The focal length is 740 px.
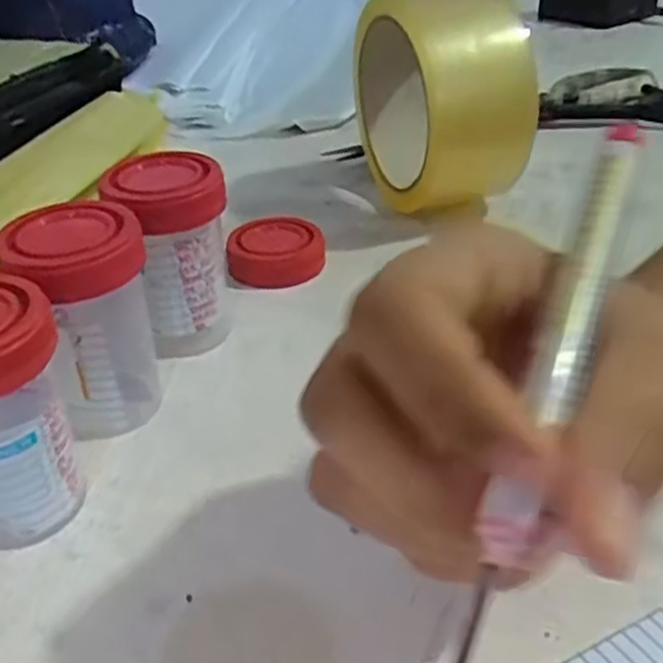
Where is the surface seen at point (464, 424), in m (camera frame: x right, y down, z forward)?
(0.022, 0.015, 0.124)

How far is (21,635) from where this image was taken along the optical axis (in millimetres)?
184

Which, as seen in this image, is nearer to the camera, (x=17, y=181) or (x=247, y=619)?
(x=247, y=619)

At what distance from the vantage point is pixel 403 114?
38.1 centimetres

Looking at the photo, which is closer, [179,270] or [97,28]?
[179,270]

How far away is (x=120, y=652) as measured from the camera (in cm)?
18.0

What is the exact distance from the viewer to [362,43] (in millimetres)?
366

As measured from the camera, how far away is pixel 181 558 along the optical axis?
20.1 cm

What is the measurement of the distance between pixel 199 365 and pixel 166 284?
0.035 meters

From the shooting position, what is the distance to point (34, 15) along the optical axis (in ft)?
1.562

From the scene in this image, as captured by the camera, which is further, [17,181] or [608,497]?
[17,181]

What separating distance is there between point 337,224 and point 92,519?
0.203 meters

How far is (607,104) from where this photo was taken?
0.475m

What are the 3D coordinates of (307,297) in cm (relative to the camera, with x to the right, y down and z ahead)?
(-1.1, -1.4, 31.2)

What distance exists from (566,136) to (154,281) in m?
0.299

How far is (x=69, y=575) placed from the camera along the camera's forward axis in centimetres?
19.8

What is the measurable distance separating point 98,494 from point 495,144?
23.5cm

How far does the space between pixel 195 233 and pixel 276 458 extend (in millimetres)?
82

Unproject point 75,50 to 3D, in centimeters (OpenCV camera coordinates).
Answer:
(-14.1, -15.4, 39.4)

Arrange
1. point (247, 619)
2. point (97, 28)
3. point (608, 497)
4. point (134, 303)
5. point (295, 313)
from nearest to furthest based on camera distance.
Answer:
point (608, 497) < point (247, 619) < point (134, 303) < point (295, 313) < point (97, 28)

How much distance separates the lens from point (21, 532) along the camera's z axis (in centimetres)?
20.4

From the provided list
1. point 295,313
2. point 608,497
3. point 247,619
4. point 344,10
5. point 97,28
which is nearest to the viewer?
point 608,497

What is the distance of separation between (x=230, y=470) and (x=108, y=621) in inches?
2.31
